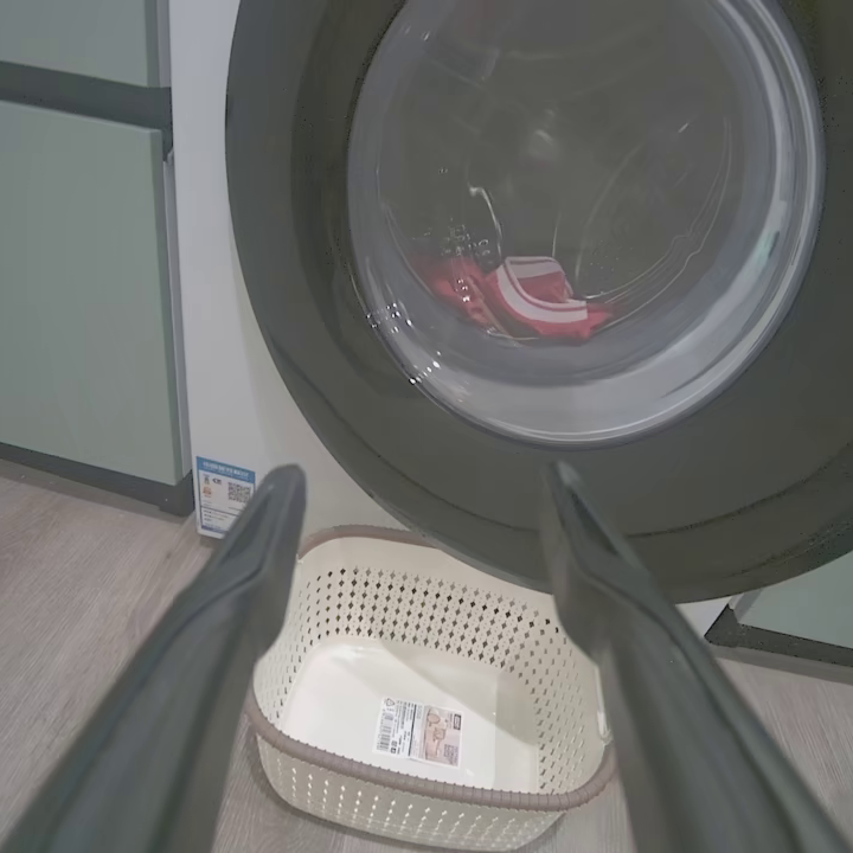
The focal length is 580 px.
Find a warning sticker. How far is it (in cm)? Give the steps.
Pixel: (415, 726)
Edge pixels: (378, 724), (461, 739)
Size in pixels = √((461 − 378)² + (739 − 724)²) = 84 px
Real size ≈ 8.7 cm
Depth = focal length × real size ÷ size in pixels = 580 × 8.7 ÷ 84 = 60.1 cm
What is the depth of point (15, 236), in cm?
55.8
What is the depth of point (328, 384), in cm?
53.2
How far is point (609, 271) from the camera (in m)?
0.543
